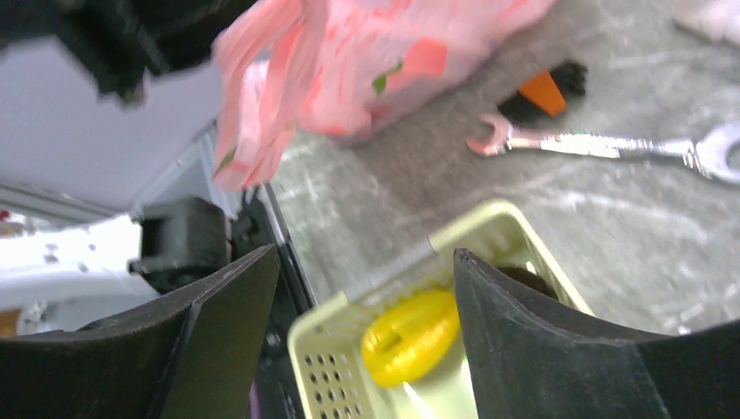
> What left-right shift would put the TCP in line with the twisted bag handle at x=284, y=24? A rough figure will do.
Left by 3 cm.
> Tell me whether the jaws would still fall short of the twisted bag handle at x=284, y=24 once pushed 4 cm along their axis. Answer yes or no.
Yes.
